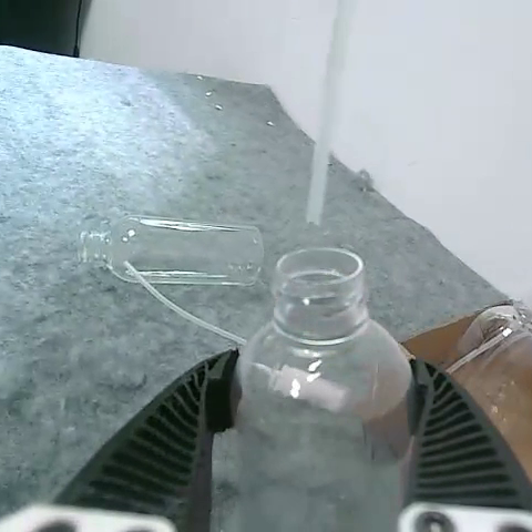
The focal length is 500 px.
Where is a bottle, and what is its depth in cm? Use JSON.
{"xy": [324, 420], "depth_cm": 11.1}
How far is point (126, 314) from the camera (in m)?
0.297
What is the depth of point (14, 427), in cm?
21.8
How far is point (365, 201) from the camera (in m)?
0.586
